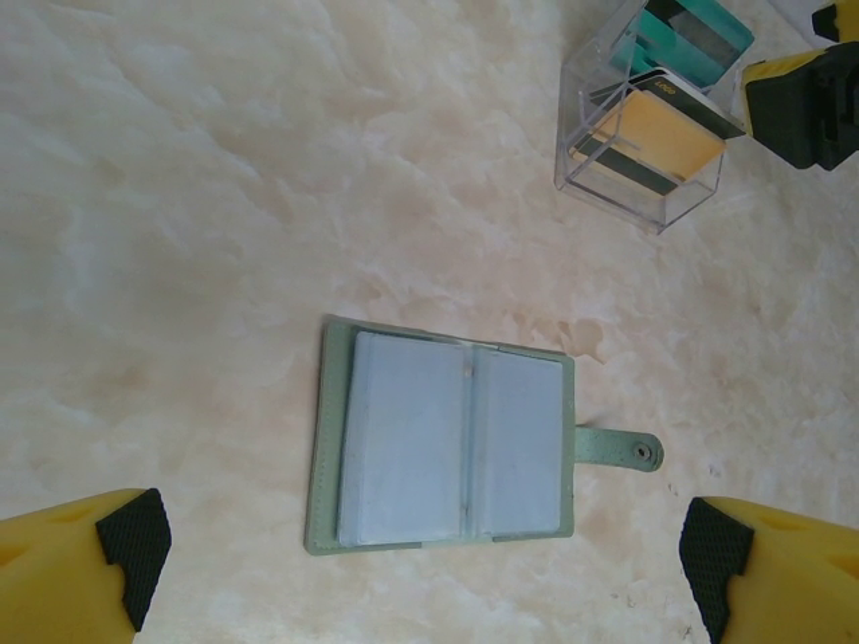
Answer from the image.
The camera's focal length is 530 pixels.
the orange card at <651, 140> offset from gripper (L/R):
right by 14.1 centimeters
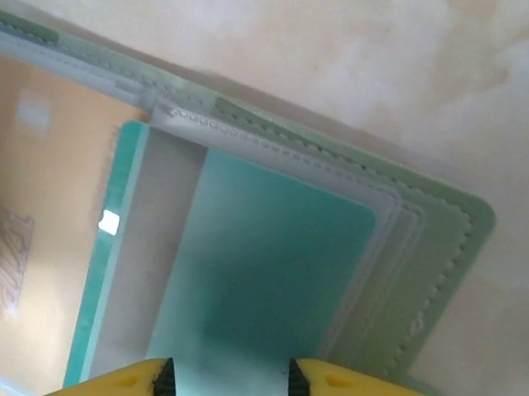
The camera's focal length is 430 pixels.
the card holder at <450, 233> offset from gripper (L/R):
right by 4.2 centimeters
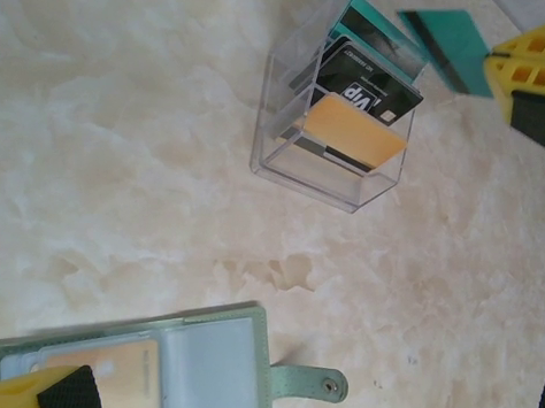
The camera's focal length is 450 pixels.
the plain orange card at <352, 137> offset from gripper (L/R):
right by 2.4 centimeters
